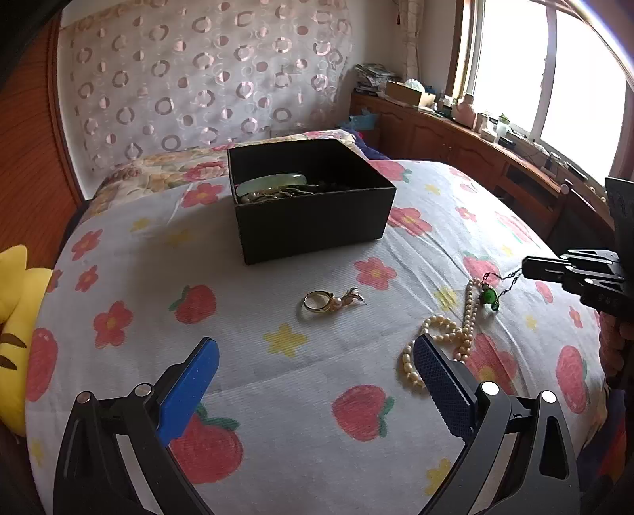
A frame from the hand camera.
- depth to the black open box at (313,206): 7 in.
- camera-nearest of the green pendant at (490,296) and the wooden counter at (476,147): The green pendant.
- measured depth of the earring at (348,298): 7 in.
